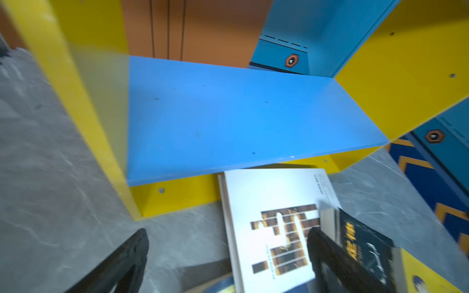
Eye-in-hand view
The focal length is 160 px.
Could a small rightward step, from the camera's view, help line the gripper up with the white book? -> Yes
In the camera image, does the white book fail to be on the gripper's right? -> No
